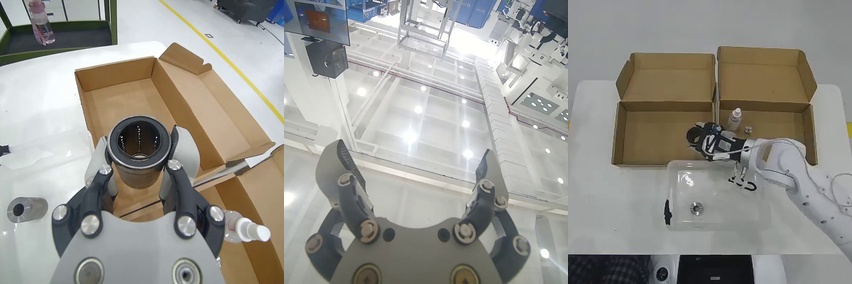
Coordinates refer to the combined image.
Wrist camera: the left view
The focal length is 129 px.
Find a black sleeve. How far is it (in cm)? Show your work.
Location: (138, 164)
Opposite edges: (114, 163), (170, 138)
Size in pixels = sqrt((170 - 114)^2 + (163 - 138)^2) = 61 px
True size: about 5.1 cm
Depth = focal length * true size / size in pixels = 129 * 5.1 / 61 = 10.8 cm
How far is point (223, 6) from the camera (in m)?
2.47
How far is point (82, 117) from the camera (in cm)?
31.8
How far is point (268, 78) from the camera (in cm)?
162.5
